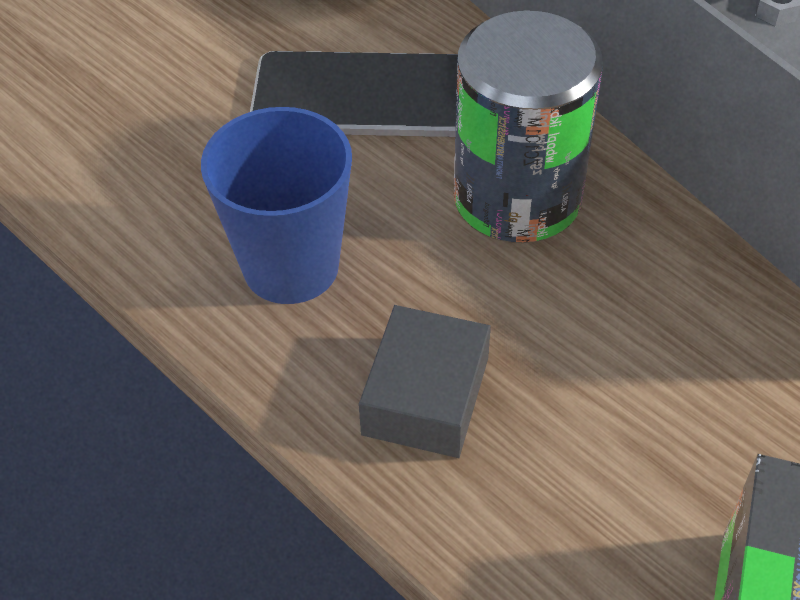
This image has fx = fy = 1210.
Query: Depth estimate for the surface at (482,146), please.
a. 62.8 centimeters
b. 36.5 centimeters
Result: a. 62.8 centimeters
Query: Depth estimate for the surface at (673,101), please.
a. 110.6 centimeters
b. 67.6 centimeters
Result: b. 67.6 centimeters
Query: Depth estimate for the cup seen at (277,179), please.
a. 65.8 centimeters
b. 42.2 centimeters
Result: a. 65.8 centimeters
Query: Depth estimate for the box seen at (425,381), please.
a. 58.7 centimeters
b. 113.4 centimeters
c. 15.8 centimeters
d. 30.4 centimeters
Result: a. 58.7 centimeters
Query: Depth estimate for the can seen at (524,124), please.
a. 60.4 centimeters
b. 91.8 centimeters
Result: a. 60.4 centimeters
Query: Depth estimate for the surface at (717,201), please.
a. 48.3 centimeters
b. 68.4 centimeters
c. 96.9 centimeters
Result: b. 68.4 centimeters
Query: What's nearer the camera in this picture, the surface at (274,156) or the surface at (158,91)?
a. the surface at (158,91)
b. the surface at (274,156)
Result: b. the surface at (274,156)
